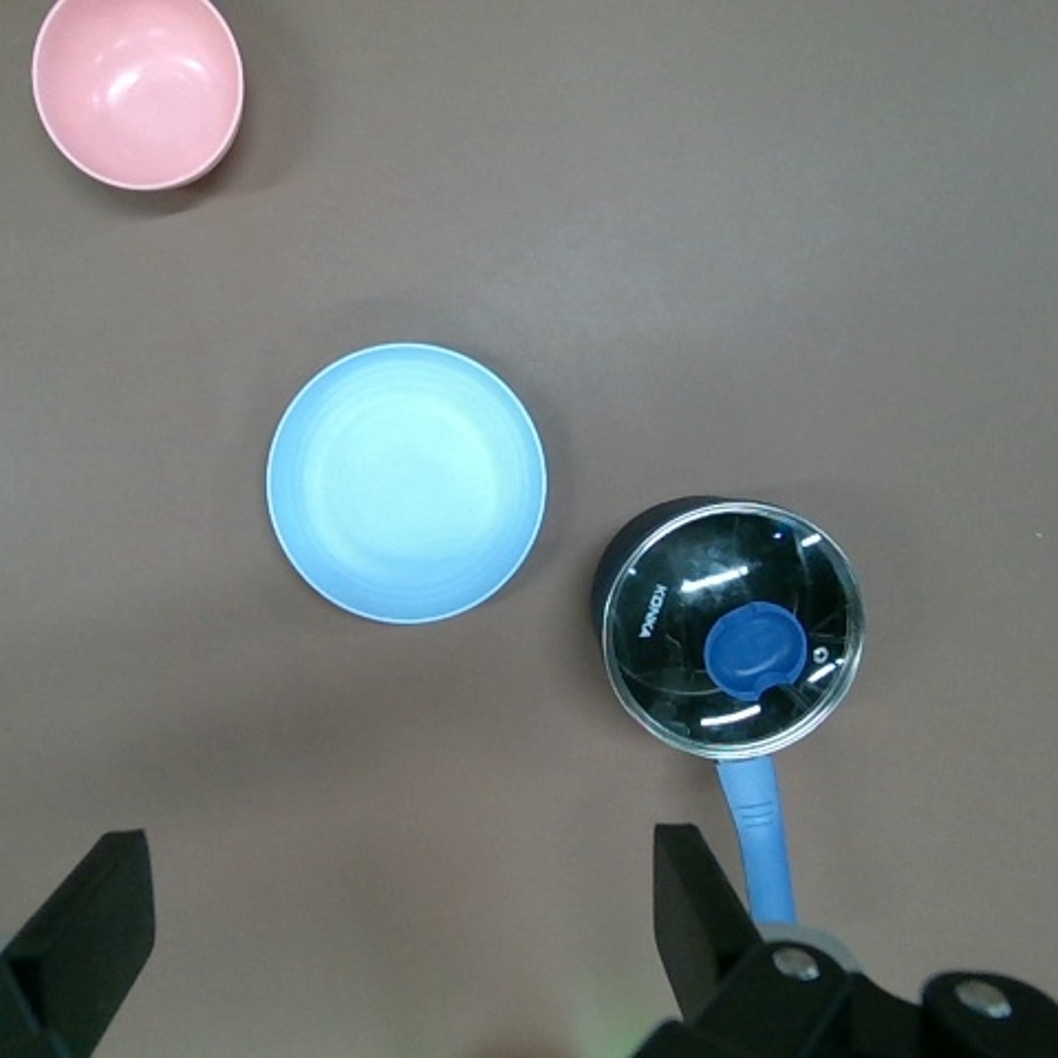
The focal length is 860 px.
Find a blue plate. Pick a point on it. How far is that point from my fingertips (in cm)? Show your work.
Where the fingertips would meet: at (403, 843), depth ≈ 16.4 cm
Blue plate: at (406, 472), depth ≈ 63.4 cm
Ahead = object depth - fingertip depth = 63.4 - 16.4 = 47.0 cm
Right of the fingertips ≈ -2.8 cm
Down from the fingertips ≈ -10.4 cm
Total distance = √(ahead² + right² + down²) = √(47.0² + (-2.8)² + (-10.4)²) = 48.2 cm
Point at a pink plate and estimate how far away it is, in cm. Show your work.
Location: (137, 78)
Edge pixels: (34, 94), (243, 94)
Size in the image = 243 - 34 = 209 px
True size ≈ 13.3 cm
Depth = focal length · true size / size in the image = 860 · 13.3 / 209 = 54.7 cm
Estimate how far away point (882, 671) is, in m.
0.647
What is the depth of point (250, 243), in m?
0.615
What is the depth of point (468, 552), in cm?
63.8
